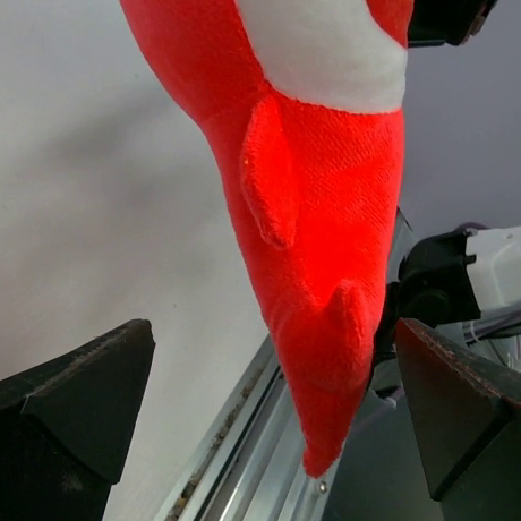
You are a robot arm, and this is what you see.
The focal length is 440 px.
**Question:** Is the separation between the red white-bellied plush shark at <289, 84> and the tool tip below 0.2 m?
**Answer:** Yes

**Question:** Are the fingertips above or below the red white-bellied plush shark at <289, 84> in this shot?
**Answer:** Below

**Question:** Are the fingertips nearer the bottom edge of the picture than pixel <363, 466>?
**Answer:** No

